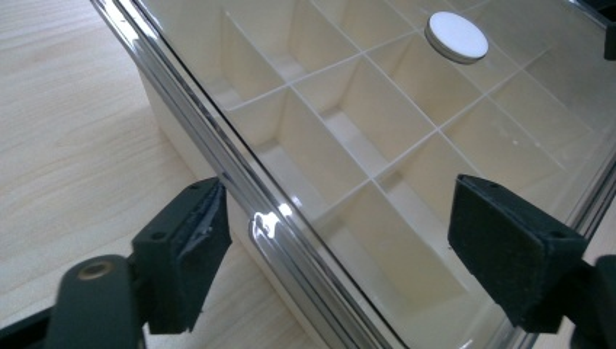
Estimate the distance from the camera to pixel (180,93).
[A] 59 mm
[B] 173 mm
[C] 101 mm
[D] 34 mm
Answer: C
Which of pixel (465,253) and pixel (112,124) is at the greater distance from the camera?
[A] pixel (112,124)
[B] pixel (465,253)
Answer: A
If I'm looking through this camera, how far away is pixel (130,229)?
[A] 156 mm
[B] 305 mm
[C] 218 mm
Answer: A
Am I right that pixel (297,64) is closer to the camera than pixel (381,265), or not?
[A] Yes
[B] No
Answer: B
What's the camera's distance to pixel (485,103)?
[A] 54 mm
[B] 105 mm
[C] 400 mm
[D] 205 mm
Answer: D
Please compute the straight-line distance between pixel (465,253) and pixel (381,265).
[A] 87 mm
[B] 192 mm
[C] 129 mm
[D] 285 mm
Answer: A
